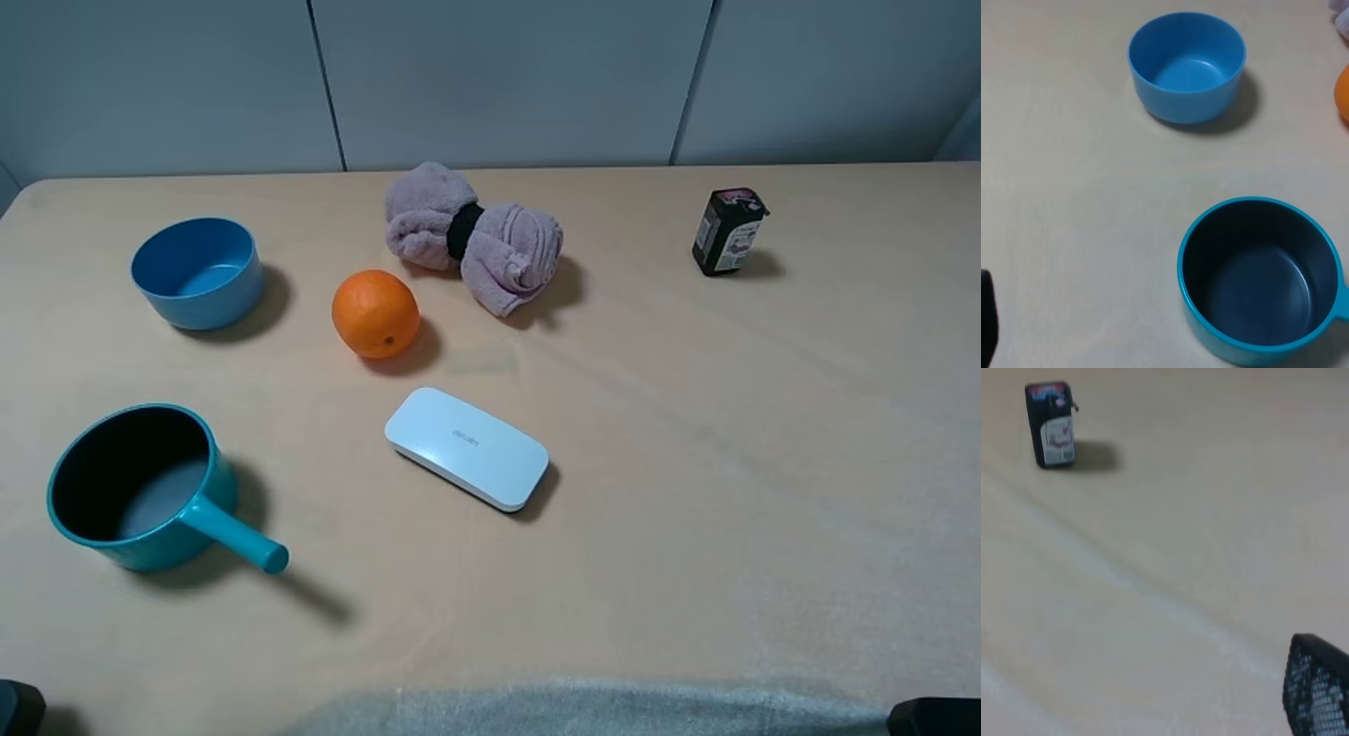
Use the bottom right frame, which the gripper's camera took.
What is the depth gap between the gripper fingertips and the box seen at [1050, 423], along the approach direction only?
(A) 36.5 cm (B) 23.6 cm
A
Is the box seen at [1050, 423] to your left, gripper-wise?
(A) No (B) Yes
B
